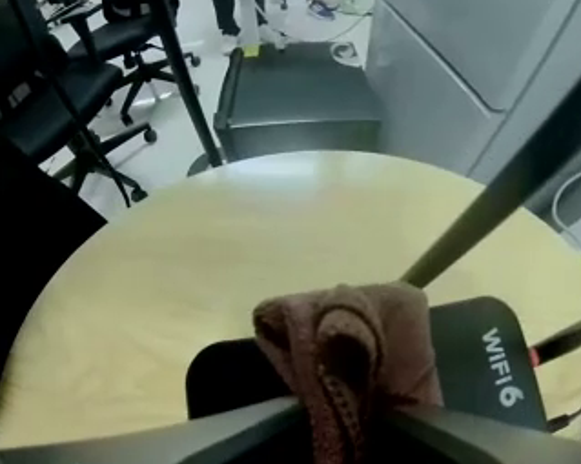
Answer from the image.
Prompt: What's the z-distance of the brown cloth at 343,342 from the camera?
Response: 8.5 cm

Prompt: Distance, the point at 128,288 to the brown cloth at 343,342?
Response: 18.2 cm

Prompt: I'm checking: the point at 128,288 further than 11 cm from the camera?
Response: yes

